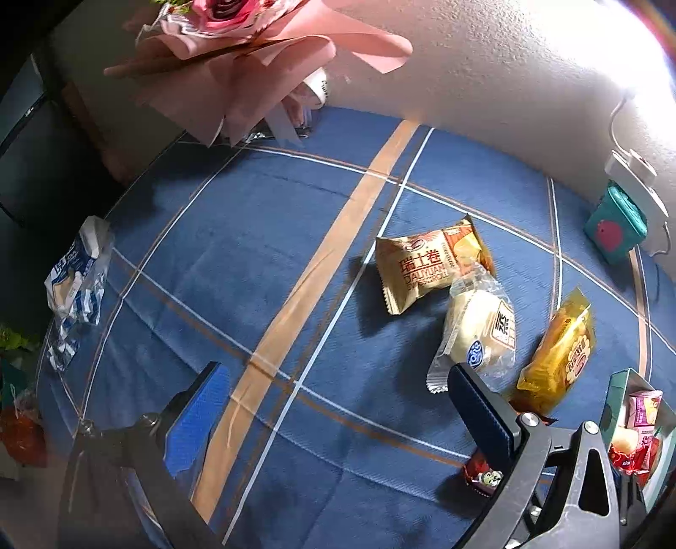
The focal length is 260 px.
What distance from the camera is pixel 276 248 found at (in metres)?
0.237

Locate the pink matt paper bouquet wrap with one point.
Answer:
(254, 72)

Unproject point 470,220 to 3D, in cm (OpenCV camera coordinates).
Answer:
(12.1, -6.2, 20.6)

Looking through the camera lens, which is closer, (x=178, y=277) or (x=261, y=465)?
(x=261, y=465)

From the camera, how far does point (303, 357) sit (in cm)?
19.4

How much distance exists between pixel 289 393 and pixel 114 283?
0.268m

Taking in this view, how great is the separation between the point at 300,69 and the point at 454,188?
0.663ft

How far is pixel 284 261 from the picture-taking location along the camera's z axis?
231 millimetres

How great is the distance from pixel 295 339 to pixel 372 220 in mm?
132

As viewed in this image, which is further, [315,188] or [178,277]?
[315,188]

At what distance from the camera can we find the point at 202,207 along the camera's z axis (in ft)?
0.892

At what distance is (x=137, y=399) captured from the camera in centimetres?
18.2

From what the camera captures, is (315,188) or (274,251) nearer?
(274,251)

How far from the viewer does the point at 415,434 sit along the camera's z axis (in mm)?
163

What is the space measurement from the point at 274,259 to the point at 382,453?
0.186 metres

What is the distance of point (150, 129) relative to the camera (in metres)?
0.454

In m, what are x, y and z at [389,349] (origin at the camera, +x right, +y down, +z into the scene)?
(0.041, 0.046, 0.191)

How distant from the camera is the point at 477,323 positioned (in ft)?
0.473
